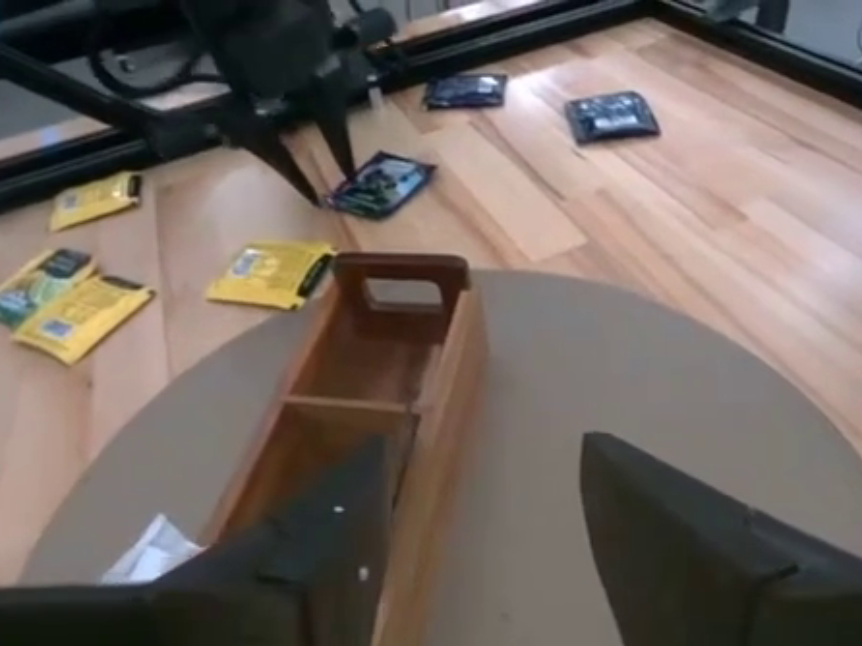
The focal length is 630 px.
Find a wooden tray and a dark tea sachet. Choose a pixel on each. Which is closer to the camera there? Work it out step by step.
Wooden tray: pixel (385, 374), depth ≈ 33.1 cm
Dark tea sachet: pixel (607, 117), depth ≈ 50.1 cm
Compare the depths: 33.1 < 50.1
Closer to the camera: wooden tray
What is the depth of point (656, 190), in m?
0.431
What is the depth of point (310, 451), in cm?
29.1
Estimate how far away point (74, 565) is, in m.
0.287
